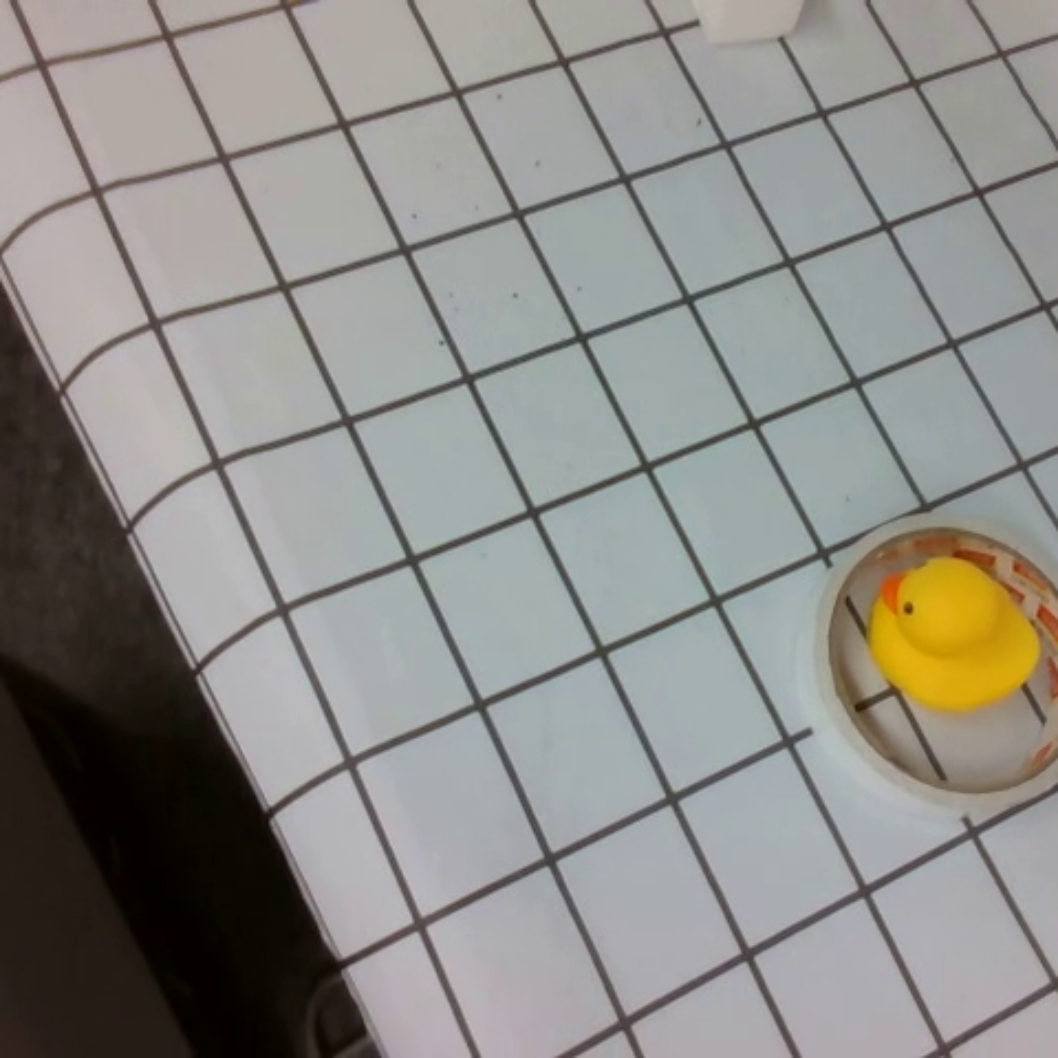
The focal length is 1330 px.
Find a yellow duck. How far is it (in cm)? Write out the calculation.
Position in the image: (955, 644)
Opposite edges: (889, 578), (1006, 694)
Span in the image = sqrt((1006 - 889)^2 + (694 - 578)^2) = 165 px
True span ≈ 4.9 cm
Distance from the camera = focal length * true span / span in the image = 1330 * 4.9 / 165 = 39.5 cm
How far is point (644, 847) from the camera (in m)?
0.387
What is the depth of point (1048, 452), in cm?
45.6
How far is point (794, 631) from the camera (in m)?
0.417
